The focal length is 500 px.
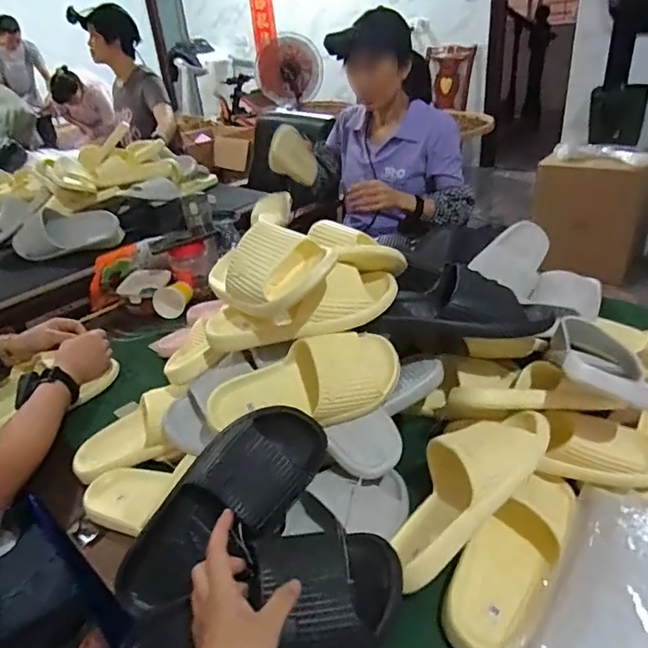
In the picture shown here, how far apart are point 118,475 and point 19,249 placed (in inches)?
30.45

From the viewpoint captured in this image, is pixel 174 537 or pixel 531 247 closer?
pixel 174 537

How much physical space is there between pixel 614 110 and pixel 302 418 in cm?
209.7

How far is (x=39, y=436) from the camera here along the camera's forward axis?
2.389 feet

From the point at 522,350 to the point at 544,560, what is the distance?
0.947ft

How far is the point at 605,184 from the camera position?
194.4 centimetres

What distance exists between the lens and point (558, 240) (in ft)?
6.81

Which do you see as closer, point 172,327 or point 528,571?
point 528,571

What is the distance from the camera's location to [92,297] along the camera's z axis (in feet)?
3.64

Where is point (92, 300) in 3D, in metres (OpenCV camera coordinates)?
(-0.519, -0.054, 1.111)

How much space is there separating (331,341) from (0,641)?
2.156 ft

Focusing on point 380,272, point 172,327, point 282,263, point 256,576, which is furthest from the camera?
point 172,327

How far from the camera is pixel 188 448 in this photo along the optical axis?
64.4 centimetres

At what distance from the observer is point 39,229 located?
1129 millimetres

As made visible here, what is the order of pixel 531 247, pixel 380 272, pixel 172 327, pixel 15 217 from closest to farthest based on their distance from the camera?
pixel 380 272 → pixel 531 247 → pixel 172 327 → pixel 15 217

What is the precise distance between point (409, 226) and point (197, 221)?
529 mm

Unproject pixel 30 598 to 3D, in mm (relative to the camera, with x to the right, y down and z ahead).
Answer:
(-438, 411, 748)

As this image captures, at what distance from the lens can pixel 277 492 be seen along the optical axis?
529 mm

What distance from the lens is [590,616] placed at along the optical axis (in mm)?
454

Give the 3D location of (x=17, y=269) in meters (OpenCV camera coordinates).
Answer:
(-0.757, -0.135, 1.222)

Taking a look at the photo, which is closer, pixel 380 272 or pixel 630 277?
pixel 380 272

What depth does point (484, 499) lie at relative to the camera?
50.7cm

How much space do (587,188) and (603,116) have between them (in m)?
0.33
